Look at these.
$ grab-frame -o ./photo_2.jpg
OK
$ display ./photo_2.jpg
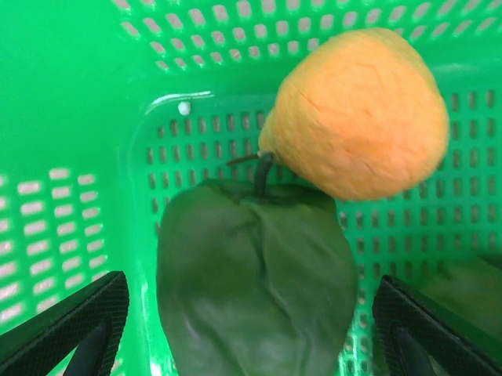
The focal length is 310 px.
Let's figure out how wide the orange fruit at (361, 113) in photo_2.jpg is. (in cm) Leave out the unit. 4.8
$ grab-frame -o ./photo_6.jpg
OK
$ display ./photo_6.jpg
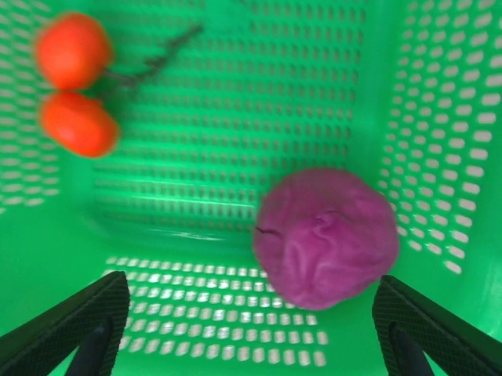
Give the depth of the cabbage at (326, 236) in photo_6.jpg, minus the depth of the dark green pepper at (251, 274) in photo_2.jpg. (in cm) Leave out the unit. 5.4
